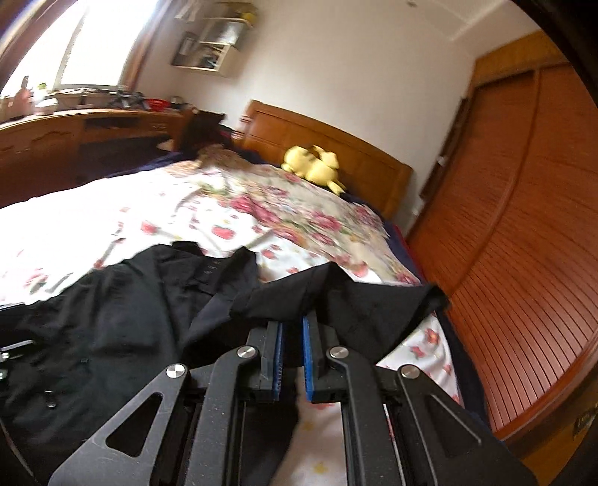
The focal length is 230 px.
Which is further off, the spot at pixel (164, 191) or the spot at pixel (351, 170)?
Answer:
My answer is the spot at pixel (351, 170).
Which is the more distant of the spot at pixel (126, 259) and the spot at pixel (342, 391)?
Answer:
The spot at pixel (126, 259) is the more distant one.
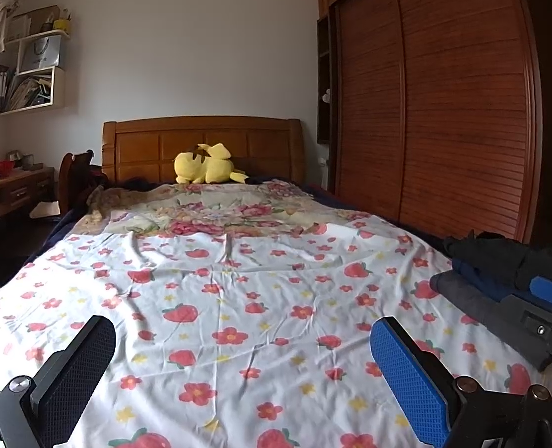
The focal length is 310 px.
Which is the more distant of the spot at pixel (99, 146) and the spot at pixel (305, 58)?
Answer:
The spot at pixel (305, 58) is the more distant one.
